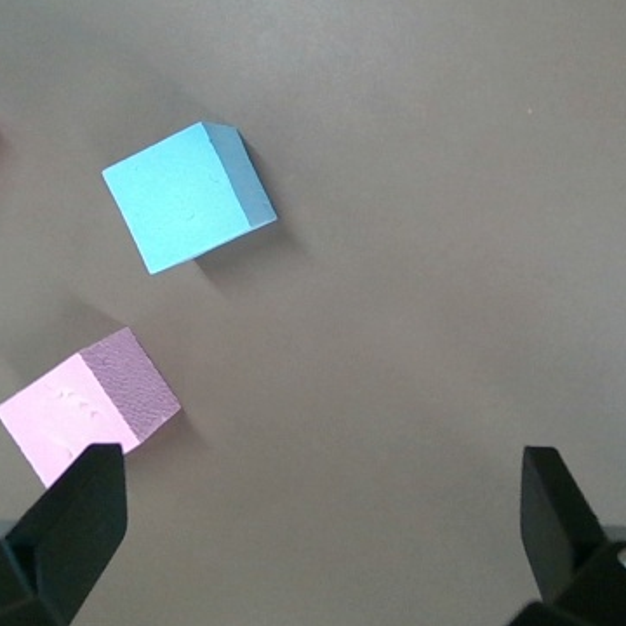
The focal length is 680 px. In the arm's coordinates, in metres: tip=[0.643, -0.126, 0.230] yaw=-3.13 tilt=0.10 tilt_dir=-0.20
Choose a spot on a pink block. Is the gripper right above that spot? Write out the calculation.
Pink block: at (106, 395)
Where the gripper would land: (387, 309)
Offset right in the image ≈ -0.146 m
Offset up in the image ≈ -0.037 m
Image right, in the arm's axes = (cos(yaw), sin(yaw)) = (cos(-3.13), sin(-3.13)) = (-1.000, -0.012)
Image up, in the arm's axes = (-sin(yaw), cos(yaw)) = (0.012, -1.000)
Move = offset right × image right + offset up × image up = -0.146 × (-1.000, -0.012) + (-0.037) × (0.012, -1.000) = (0.146, 0.039) m
Goal = tip + move = (0.643, -0.126) + (0.146, 0.039) = (0.789, -0.087) m
Length of the move = √(0.146² + 0.039²) = 0.151 m
Lined up (within 0.02 m)? 0.151 ≥ 0.02, so no
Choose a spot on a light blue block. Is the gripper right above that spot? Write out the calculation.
Light blue block: at (188, 195)
Where the gripper would land: (387, 309)
Offset right in the image ≈ -0.095 m
Offset up in the image ≈ 0.069 m
Image right, in the arm's axes = (cos(yaw), sin(yaw)) = (cos(-3.13), sin(-3.13)) = (-1.000, -0.012)
Image up, in the arm's axes = (-sin(yaw), cos(yaw)) = (0.012, -1.000)
Move = offset right × image right + offset up × image up = -0.095 × (-1.000, -0.012) + 0.069 × (0.012, -1.000) = (0.096, -0.068) m
Goal = tip + move = (0.643, -0.126) + (0.096, -0.068) = (0.739, -0.194) m
Length of the move = √(0.096² + (-0.068)²) = 0.118 m
Lined up (within 0.02 m)? 0.118 ≥ 0.02, so no
